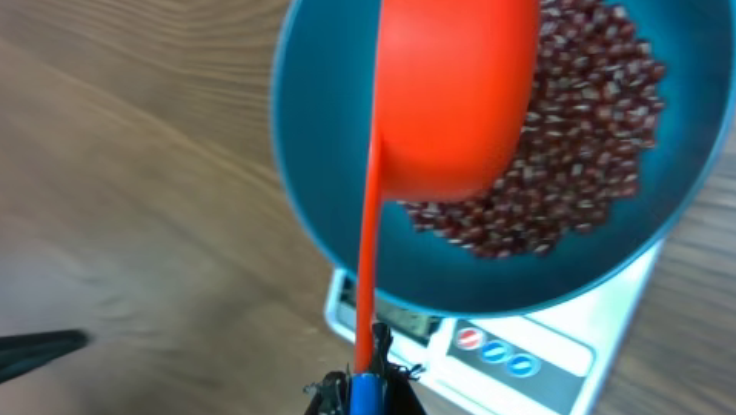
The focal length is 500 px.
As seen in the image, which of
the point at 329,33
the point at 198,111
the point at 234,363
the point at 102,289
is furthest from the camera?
the point at 102,289

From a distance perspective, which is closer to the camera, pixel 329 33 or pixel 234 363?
pixel 329 33

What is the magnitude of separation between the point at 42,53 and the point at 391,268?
1.678ft

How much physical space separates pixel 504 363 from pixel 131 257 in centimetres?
33.4

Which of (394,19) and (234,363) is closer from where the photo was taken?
(394,19)

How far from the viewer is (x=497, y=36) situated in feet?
0.326

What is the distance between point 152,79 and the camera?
42.7 centimetres

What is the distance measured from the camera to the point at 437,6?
99mm

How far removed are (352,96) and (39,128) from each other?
1.438 feet

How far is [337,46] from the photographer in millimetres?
231

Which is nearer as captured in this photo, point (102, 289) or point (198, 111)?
point (198, 111)

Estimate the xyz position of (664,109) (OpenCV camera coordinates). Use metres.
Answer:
(0.112, -0.037, 0.185)

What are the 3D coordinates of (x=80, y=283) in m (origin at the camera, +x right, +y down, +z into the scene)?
(-0.272, 0.072, 0.474)

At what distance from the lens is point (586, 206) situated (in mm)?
196

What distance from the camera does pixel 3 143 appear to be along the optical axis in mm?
563

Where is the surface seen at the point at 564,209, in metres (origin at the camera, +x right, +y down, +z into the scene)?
(0.080, 0.001, 0.200)

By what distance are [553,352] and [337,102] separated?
0.511ft

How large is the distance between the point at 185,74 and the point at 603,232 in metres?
0.342

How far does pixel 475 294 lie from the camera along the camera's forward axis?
18.6cm

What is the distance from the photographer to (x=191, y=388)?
38.9 centimetres

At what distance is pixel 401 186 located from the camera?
0.367 feet

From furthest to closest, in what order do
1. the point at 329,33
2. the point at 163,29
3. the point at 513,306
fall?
1. the point at 163,29
2. the point at 329,33
3. the point at 513,306

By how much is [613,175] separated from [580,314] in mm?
68
